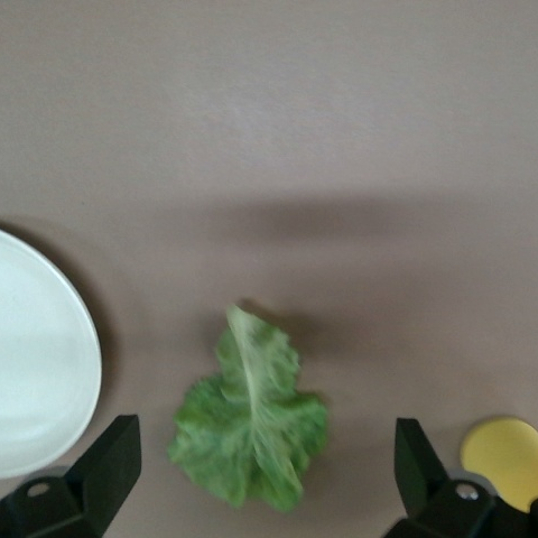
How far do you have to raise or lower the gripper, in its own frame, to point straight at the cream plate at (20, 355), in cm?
down by 2.4
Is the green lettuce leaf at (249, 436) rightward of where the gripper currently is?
No
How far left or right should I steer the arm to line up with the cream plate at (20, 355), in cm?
left by 20.1
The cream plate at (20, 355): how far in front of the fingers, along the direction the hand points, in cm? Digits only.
16.3
